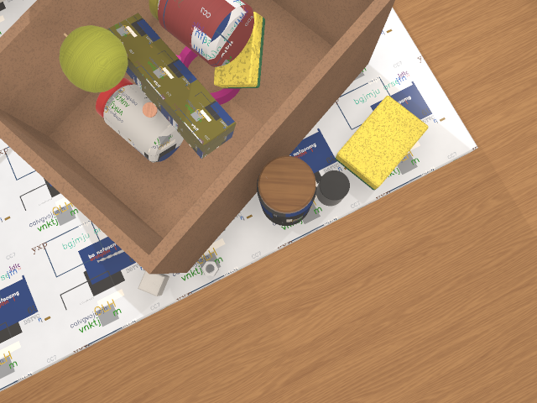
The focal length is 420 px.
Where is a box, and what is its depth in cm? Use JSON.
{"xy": [173, 87], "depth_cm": 50.5}
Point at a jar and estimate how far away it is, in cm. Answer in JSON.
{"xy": [286, 190], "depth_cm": 46.9}
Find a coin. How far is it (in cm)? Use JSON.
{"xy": [149, 110], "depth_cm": 54.6}
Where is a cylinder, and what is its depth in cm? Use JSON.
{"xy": [332, 187], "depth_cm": 54.6}
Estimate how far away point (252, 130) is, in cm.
61.3
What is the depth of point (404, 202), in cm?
135.4
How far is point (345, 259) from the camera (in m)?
1.332
